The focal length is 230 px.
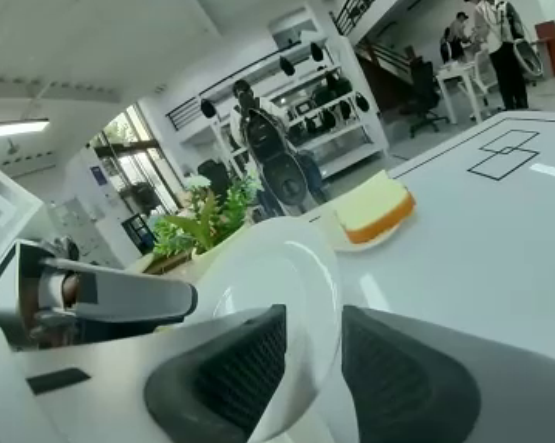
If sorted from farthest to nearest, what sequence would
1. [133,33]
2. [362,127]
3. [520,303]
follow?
1. [362,127]
2. [133,33]
3. [520,303]

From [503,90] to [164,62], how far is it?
15.762 feet

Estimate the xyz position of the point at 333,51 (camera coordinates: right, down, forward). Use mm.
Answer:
(753, -2487, 2802)

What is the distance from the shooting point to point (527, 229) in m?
0.144

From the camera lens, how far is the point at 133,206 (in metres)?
5.311

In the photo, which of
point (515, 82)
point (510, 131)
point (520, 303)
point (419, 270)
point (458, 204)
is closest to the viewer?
point (520, 303)

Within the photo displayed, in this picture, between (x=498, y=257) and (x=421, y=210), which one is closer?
(x=498, y=257)

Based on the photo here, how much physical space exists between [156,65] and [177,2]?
1389mm

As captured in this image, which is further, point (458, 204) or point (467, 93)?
point (467, 93)

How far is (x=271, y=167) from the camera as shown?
1.992 m

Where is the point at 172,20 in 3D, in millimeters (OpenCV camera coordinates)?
(-1417, -2430, 2216)

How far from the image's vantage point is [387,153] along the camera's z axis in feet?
10.077

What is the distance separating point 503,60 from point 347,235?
3167 millimetres

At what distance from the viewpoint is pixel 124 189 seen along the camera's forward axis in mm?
5319

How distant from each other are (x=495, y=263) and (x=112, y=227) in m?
5.253

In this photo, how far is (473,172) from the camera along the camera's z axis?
10.63 inches

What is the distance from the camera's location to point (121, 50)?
7.414 ft

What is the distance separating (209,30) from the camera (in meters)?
2.582

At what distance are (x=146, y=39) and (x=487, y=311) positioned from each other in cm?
373.8

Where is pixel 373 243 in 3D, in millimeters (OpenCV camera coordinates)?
(110, 27, 255)

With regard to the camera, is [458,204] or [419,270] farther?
[458,204]

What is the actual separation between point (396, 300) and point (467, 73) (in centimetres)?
329.4

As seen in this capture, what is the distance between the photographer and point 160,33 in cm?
233.5
